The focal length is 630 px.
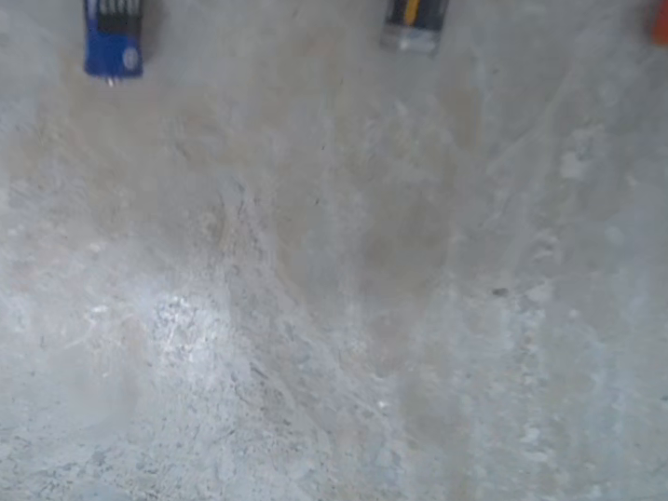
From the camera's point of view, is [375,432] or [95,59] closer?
[95,59]

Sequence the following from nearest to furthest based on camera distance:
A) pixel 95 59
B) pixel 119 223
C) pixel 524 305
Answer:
pixel 95 59 → pixel 119 223 → pixel 524 305

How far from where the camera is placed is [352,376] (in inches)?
5.63

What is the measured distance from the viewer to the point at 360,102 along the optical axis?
0.119m

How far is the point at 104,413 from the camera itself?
138mm

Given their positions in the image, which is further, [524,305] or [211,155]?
[524,305]

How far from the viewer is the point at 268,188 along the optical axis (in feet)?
0.404

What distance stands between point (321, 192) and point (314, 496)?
72 millimetres

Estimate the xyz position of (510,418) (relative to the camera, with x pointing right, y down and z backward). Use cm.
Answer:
(3.9, 3.6, -15.3)

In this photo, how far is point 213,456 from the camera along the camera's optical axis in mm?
146

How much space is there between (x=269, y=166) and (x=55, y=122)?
0.136ft

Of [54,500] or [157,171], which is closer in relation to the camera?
[157,171]

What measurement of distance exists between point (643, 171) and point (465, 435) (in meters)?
0.066

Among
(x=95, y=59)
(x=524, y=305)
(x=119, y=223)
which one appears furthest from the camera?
(x=524, y=305)

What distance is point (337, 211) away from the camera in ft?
0.418

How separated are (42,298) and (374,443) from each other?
8.1 centimetres

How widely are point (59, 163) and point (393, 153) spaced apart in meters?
0.065

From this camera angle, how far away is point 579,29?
12.0cm

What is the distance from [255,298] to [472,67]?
0.060 meters

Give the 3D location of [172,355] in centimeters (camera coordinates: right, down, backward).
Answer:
(-3.6, 2.1, -13.4)

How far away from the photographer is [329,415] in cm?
14.6

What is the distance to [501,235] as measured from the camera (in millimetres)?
135

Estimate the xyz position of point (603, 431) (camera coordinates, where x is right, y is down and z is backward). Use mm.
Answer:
(61, 39, -158)
